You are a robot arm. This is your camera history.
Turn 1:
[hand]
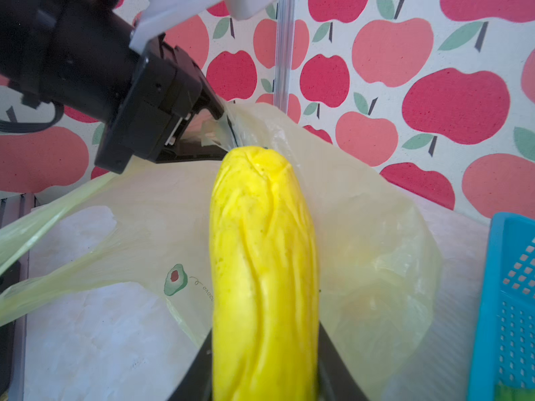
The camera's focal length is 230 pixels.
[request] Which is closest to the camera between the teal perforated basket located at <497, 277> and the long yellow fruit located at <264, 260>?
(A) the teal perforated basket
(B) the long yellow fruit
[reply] B
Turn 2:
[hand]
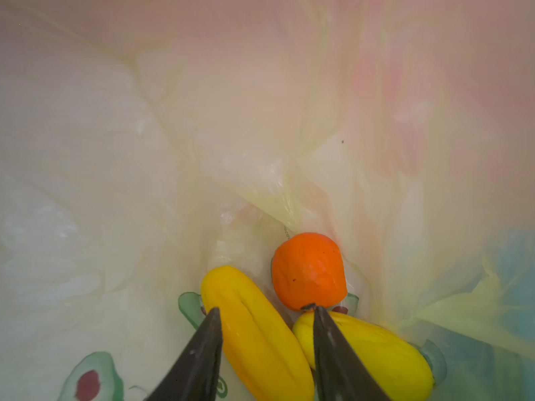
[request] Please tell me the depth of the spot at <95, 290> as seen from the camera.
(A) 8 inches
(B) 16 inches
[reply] A
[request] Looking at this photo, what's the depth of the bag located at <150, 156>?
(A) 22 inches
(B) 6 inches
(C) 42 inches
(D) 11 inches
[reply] D
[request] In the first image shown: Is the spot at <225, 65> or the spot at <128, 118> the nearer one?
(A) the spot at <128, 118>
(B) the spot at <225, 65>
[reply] A
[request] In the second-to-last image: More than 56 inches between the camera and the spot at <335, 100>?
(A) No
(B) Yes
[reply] A
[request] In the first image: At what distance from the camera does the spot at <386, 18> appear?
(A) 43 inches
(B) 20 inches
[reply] B
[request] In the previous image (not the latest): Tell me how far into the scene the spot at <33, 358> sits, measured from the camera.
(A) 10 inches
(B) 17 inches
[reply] A
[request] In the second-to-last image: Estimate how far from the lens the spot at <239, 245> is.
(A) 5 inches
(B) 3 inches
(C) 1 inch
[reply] B
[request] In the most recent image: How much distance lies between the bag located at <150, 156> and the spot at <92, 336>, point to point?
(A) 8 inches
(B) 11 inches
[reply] A
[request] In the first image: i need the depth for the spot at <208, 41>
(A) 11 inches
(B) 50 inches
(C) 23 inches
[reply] C
